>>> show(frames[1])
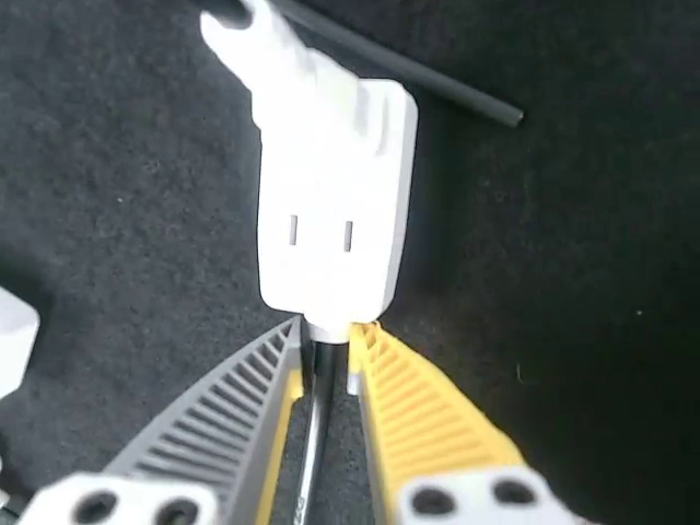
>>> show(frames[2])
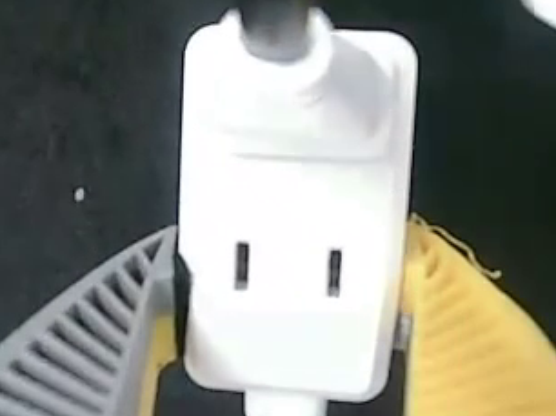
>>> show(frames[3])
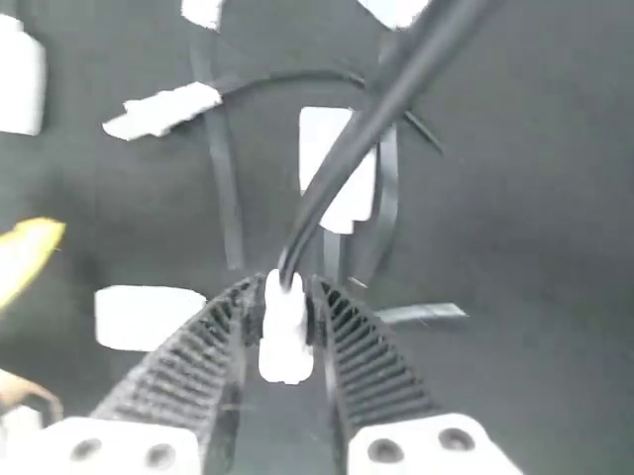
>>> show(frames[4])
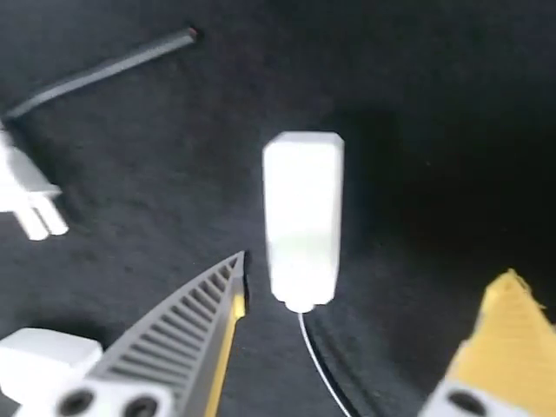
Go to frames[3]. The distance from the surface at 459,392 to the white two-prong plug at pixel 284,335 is 6.6 inches.
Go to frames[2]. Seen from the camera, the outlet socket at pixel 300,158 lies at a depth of 4.4 inches.
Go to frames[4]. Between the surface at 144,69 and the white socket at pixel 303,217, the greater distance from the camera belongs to the surface at 144,69.
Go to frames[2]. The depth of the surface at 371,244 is 4.5 inches.
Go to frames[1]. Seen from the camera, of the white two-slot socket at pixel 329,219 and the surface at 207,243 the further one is the surface at 207,243.
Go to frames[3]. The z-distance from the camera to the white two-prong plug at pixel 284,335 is 4.7 inches.
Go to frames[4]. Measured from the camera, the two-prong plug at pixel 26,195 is 6.1 inches away.
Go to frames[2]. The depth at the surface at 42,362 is 3.8 inches.
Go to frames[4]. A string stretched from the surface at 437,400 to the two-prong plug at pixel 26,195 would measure 6.1 inches.
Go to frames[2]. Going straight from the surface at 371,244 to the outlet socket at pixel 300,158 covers 0.6 inches.
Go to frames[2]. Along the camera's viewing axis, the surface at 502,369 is 4.0 inches out.
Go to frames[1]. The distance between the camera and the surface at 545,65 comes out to 4.4 inches.
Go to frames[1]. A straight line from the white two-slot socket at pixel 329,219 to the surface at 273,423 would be 1.7 inches long.
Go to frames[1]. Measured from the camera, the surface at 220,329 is 5.5 inches away.
